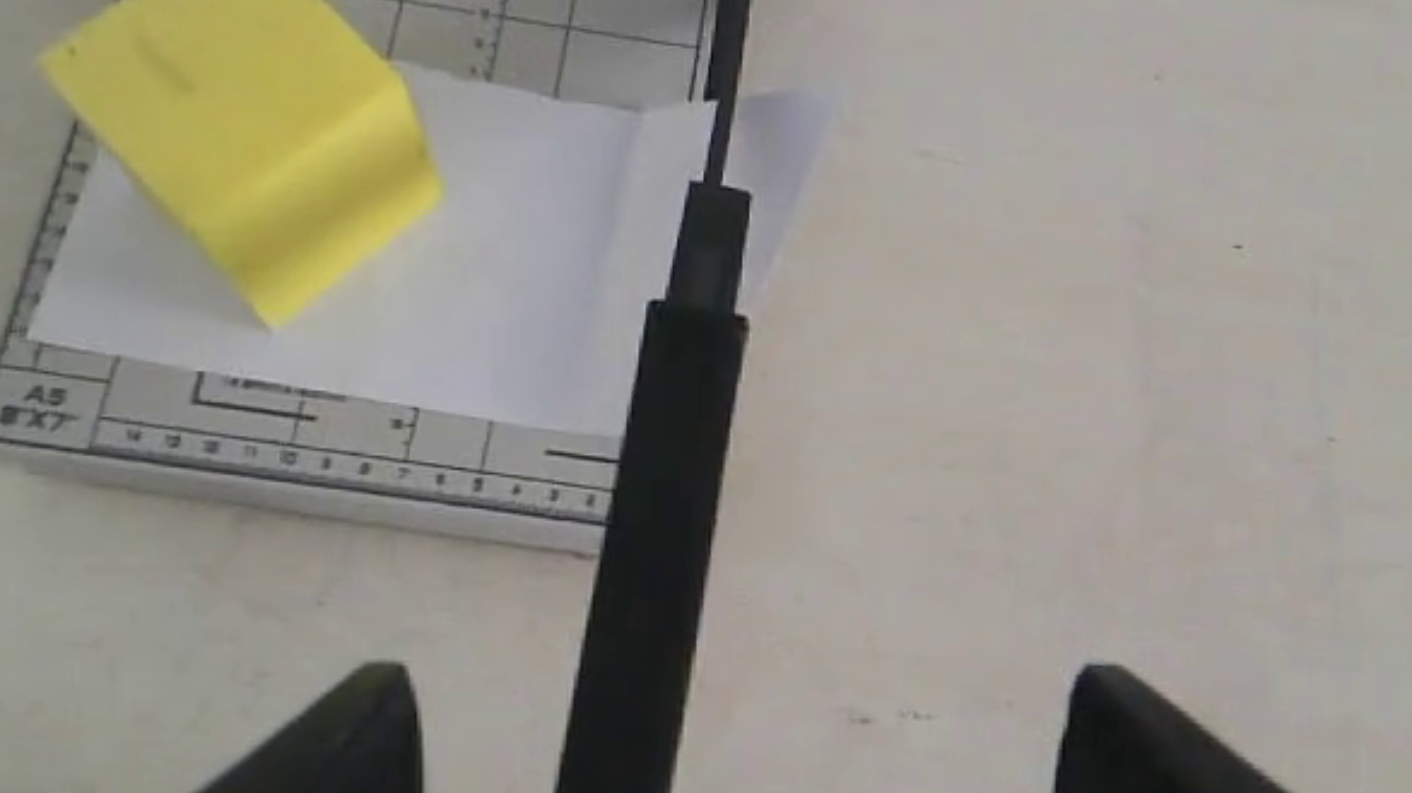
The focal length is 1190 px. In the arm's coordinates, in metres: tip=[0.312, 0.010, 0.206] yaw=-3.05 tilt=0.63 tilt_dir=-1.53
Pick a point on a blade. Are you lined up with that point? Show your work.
Blade: at (649, 623)
Going straight down, the gripper lands at: (697, 764)
Offset right in the picture ~ -0.011 m
Offset up in the picture ~ 0.021 m
Picture right, in the arm's axes = (cos(yaw), sin(yaw)) = (cos(-3.05), sin(-3.05)) = (-0.996, -0.091)
Picture up, in the arm's axes = (-sin(yaw), cos(yaw)) = (0.091, -0.996)
Move = offset right * picture right + offset up * picture up = -0.011 * (-0.996, -0.091) + 0.021 * (0.091, -0.996) = (0.013, -0.020) m
Target = tip + move = (0.312, 0.010) + (0.013, -0.020) = (0.325, -0.010) m
Distance to move = sqrt(0.013**2 + (-0.020)**2) = 0.024 m
Lined up (within 0.02 m)? 0.024 >= 0.02, so no
